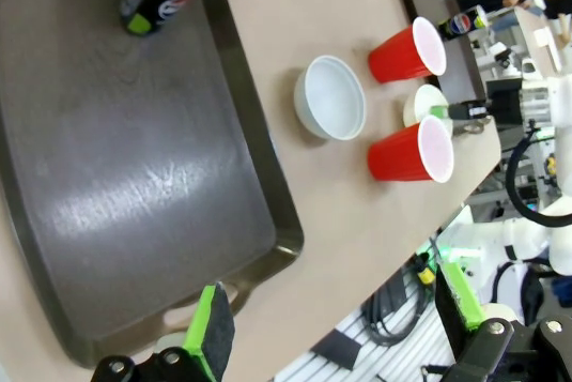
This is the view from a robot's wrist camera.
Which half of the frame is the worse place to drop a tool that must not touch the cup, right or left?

right

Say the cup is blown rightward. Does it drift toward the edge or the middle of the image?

the edge

